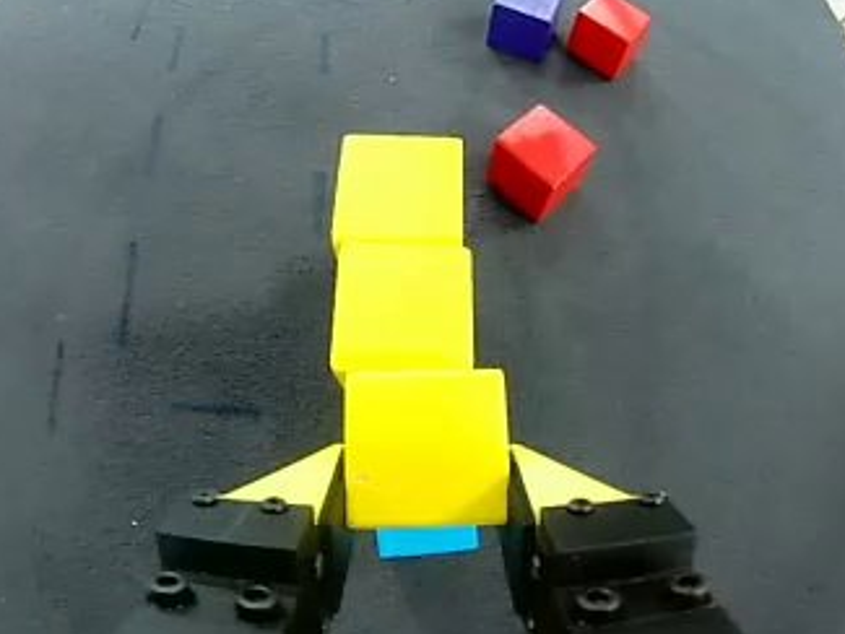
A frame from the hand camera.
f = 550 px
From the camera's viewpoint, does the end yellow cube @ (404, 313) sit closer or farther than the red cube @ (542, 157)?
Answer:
closer
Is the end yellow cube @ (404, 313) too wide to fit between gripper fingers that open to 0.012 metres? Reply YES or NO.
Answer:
YES
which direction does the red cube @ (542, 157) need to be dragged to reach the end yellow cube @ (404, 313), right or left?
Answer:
left
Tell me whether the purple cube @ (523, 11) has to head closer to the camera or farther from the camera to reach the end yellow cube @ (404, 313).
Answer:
closer
